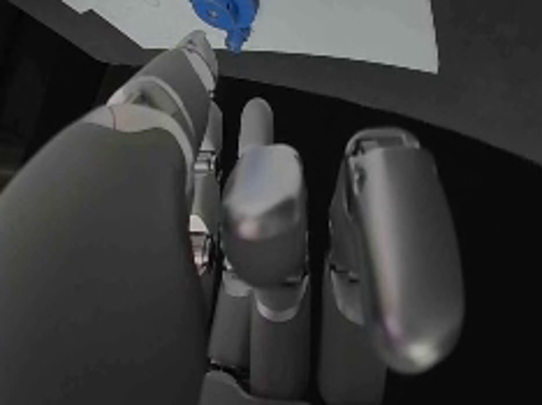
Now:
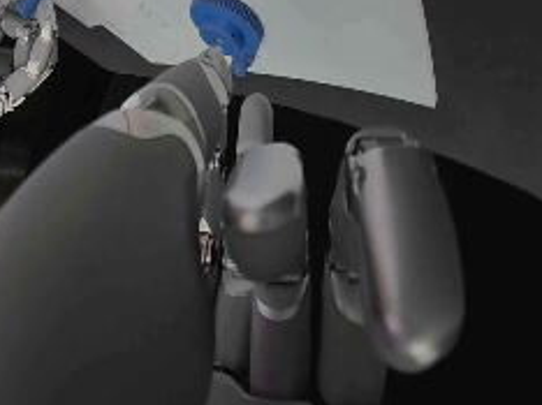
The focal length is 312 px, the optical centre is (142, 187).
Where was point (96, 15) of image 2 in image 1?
out of view
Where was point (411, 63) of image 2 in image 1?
[411, 30]
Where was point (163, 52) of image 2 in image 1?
[155, 34]
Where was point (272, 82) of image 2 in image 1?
[267, 59]
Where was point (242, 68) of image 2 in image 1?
[237, 44]
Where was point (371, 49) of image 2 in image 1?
[371, 12]
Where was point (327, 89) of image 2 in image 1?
[325, 62]
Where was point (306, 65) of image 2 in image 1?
[303, 36]
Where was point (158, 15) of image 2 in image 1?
out of view
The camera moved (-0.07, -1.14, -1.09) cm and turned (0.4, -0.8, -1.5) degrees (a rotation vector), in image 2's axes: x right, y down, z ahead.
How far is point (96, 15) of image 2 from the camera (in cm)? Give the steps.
In image 1: out of view, so can't triangulate
Depth ≈ 36.7 cm
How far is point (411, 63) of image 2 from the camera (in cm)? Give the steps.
In image 1: (411, 30)
Lens distortion: too large to triangulate
Depth ≈ 14.4 cm
